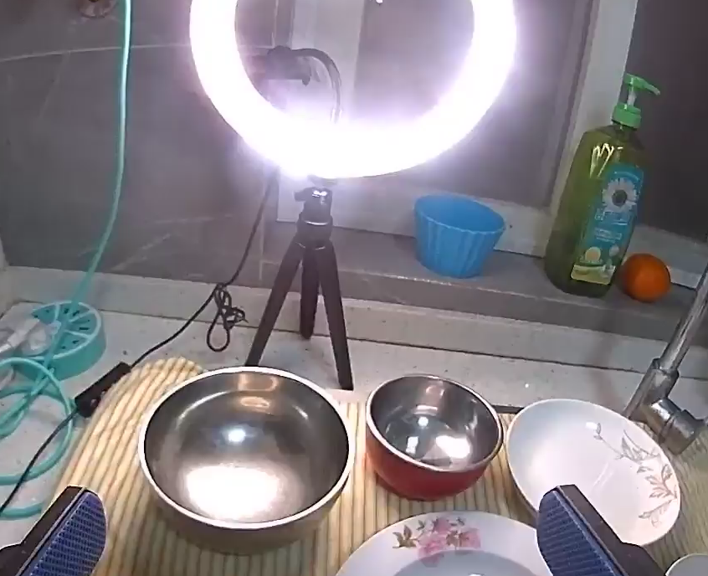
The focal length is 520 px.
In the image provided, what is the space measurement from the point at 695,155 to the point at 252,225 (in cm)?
62.0

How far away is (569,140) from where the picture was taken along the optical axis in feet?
1.886

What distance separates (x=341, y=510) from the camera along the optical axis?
1.085ft

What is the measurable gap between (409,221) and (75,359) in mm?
409

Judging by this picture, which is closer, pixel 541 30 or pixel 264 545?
pixel 264 545

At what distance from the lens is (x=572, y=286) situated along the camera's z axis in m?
0.558

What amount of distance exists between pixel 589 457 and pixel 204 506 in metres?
0.323

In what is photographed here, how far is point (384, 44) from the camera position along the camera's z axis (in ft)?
1.694

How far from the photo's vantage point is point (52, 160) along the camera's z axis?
469 mm

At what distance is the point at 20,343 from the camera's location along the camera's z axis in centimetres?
40.2

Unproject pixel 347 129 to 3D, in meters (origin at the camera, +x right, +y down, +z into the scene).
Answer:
(-0.004, -0.121, 0.379)

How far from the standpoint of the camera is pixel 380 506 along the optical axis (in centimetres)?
33.9

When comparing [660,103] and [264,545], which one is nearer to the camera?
[264,545]

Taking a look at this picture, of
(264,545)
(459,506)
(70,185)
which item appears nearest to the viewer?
(264,545)

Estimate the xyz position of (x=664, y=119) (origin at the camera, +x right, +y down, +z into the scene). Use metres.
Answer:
(0.424, -0.239, 0.585)

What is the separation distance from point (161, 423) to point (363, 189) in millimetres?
388

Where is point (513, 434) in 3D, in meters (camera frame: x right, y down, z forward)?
(0.130, 0.115, 0.391)

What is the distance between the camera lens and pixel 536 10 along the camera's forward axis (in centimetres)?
52.4

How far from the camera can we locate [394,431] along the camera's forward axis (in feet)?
1.243

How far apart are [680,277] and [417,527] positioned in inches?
22.97

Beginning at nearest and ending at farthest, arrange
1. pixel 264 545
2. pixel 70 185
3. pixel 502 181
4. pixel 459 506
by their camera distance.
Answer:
pixel 264 545, pixel 459 506, pixel 70 185, pixel 502 181

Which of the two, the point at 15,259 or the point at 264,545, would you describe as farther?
the point at 15,259

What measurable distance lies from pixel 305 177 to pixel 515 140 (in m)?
0.326
